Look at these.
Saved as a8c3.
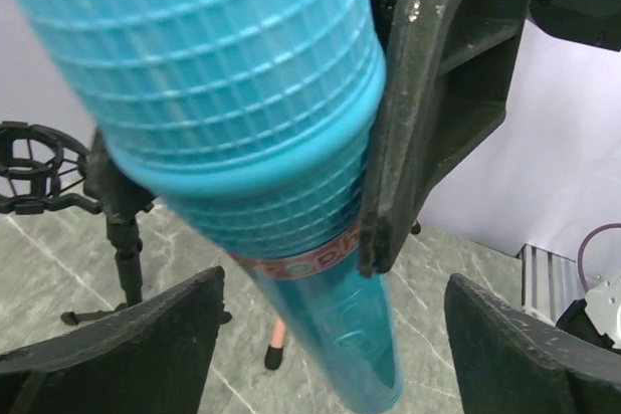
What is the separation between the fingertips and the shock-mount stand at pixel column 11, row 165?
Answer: I estimate 11.9 inches.
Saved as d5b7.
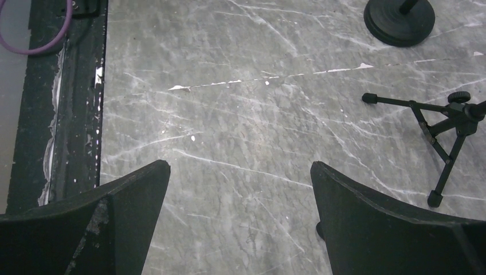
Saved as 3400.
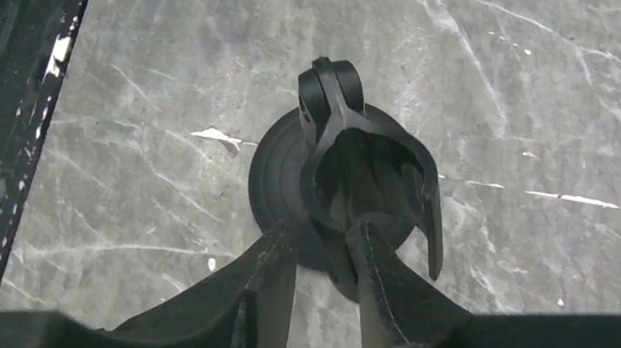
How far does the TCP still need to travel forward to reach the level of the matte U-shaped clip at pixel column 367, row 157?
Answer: Something like 1.3 inches.
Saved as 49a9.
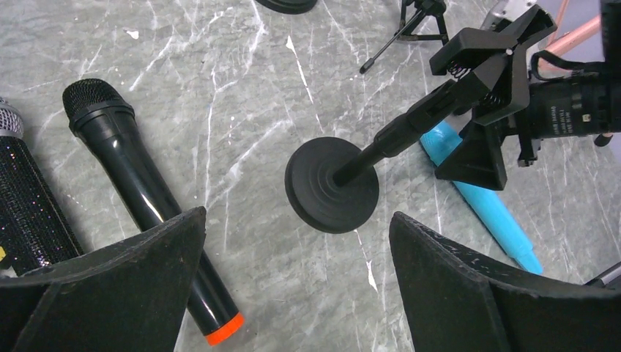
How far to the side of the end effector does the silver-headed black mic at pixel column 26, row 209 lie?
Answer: I'd say 7.8 inches left.
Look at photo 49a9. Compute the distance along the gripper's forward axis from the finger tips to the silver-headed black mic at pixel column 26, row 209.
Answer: 1.6 inches or so.
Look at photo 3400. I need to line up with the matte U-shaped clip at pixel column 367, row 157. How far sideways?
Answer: Looks like 0.6 inches right.
